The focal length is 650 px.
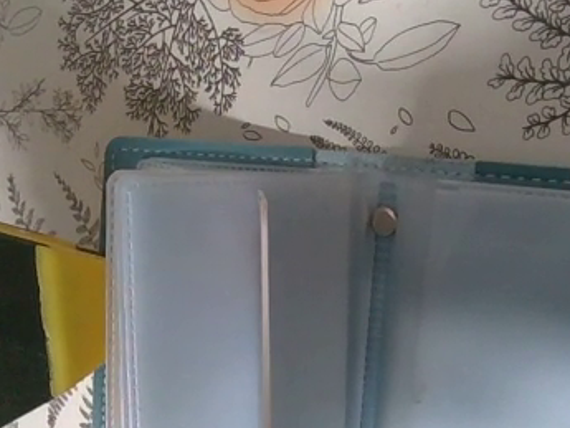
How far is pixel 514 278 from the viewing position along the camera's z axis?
5.23 inches

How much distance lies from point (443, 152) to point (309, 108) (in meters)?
0.038

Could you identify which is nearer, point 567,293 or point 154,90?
point 567,293

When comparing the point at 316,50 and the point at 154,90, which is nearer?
the point at 316,50

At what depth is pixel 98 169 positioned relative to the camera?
217mm

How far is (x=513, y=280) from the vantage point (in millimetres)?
133

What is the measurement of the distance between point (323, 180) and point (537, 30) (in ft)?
0.174

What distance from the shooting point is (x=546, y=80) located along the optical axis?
135 mm

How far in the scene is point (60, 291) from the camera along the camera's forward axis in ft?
0.474

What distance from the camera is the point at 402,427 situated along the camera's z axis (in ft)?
0.477

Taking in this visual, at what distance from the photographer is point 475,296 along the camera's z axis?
13.7 centimetres

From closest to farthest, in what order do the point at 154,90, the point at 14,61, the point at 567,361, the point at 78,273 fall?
the point at 567,361 → the point at 78,273 → the point at 154,90 → the point at 14,61

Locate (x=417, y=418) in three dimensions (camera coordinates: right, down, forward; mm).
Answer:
(30, 47, 143)

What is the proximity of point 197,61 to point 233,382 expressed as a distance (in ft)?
0.340

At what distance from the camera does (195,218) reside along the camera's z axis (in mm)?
117

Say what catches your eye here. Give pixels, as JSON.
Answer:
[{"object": "card", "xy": [265, 351]}]

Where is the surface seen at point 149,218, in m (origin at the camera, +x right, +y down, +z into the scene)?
(-0.025, 0.001, 0.118)

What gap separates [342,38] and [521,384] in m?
0.090
